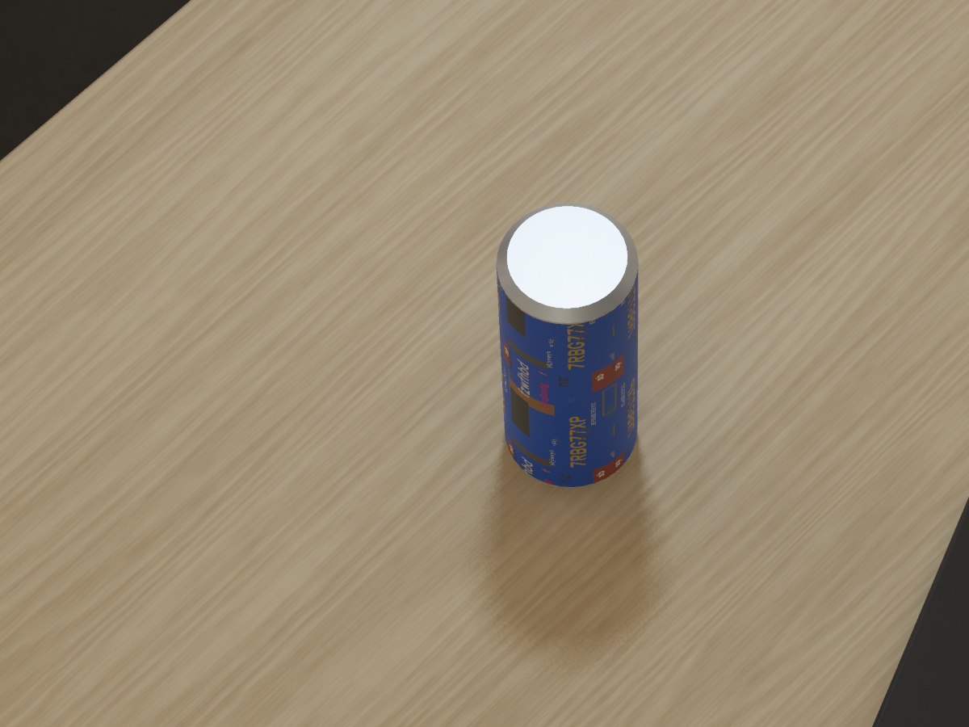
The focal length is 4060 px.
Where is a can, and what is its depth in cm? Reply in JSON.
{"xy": [568, 343], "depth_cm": 151.8}
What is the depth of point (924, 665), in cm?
156.5
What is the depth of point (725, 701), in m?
1.57
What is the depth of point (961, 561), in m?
1.59
